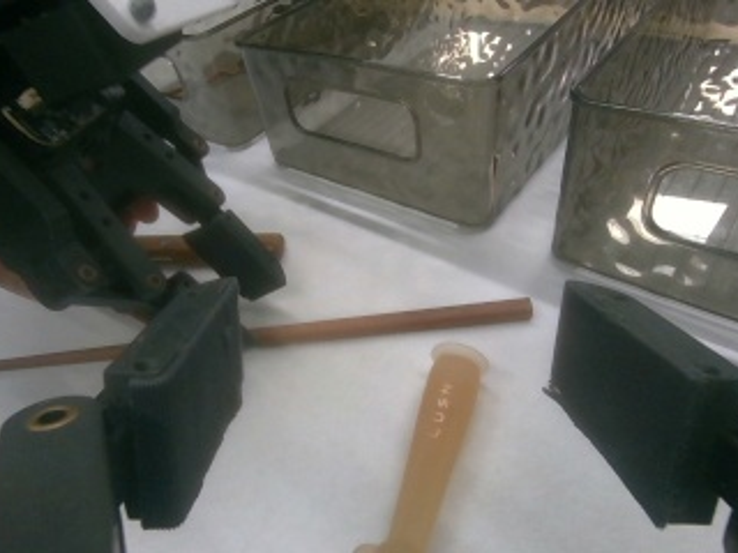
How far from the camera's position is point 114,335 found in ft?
0.754

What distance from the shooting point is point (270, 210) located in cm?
28.4

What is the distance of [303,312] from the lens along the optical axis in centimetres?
22.5

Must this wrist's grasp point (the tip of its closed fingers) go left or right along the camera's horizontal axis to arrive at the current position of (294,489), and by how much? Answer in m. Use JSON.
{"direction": "left", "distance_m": 0.030}

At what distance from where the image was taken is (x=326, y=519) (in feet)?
0.526

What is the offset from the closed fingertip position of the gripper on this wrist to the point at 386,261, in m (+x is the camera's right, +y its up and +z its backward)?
(0.003, 0.014, -0.129)

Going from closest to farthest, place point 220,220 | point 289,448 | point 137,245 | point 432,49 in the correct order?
1. point 137,245
2. point 289,448
3. point 220,220
4. point 432,49

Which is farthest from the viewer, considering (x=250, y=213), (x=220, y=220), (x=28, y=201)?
(x=250, y=213)

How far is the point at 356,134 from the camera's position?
0.326 m

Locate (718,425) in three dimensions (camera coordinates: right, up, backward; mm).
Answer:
(44, -19, -65)

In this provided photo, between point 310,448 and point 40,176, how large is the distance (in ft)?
0.405

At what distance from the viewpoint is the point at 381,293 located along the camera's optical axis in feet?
0.747

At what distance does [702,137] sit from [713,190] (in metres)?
0.095

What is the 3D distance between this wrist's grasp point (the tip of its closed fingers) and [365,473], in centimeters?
8.3

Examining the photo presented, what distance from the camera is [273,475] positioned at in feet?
0.568

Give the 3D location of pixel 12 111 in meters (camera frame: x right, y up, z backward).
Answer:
(-0.100, 0.046, -0.136)

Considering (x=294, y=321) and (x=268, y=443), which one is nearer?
(x=268, y=443)

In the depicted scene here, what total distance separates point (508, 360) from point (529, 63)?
122 millimetres

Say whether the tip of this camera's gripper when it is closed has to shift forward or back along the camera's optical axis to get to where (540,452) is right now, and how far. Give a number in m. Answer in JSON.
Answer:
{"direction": "forward", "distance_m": 0.055}

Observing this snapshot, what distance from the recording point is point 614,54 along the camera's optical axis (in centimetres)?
19.1

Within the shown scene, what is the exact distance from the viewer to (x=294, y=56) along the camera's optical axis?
0.798 ft

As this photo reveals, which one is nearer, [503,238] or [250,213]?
[503,238]

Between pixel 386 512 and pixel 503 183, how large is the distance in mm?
155

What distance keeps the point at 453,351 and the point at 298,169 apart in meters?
0.162

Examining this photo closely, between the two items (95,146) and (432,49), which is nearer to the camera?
(95,146)

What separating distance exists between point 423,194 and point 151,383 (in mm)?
202

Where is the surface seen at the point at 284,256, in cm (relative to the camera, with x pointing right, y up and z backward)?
(-4.3, 1.0, -25.4)
